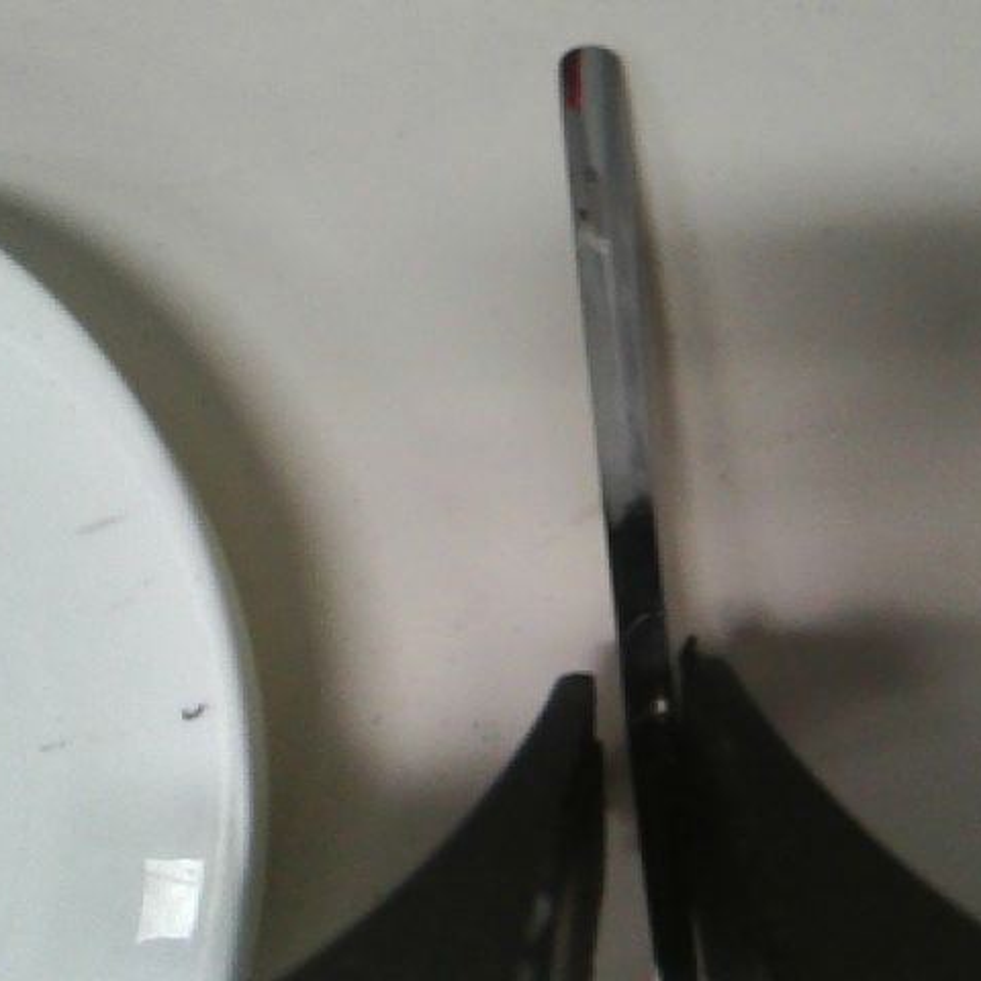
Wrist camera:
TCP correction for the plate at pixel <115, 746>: 7.3 cm left and 1.4 cm down.
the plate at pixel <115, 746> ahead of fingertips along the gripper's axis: 1.8 cm.
